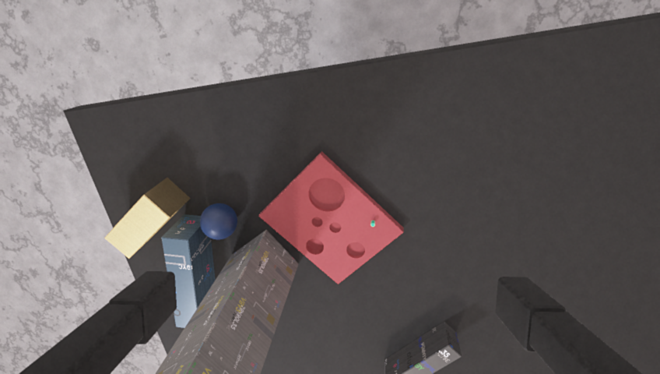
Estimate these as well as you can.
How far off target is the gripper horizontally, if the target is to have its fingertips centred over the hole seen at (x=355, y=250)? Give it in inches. 6.3 inches
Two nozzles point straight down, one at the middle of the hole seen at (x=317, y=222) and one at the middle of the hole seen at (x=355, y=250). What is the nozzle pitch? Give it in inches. 2.1 inches
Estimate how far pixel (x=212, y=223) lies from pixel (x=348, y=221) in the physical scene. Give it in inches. 5.7 inches
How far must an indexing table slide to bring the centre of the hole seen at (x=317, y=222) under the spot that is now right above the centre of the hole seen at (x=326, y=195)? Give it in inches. 1.4 inches
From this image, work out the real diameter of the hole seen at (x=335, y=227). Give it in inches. 0.5 inches
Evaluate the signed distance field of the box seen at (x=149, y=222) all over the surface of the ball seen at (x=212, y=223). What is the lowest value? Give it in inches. 0.9 inches
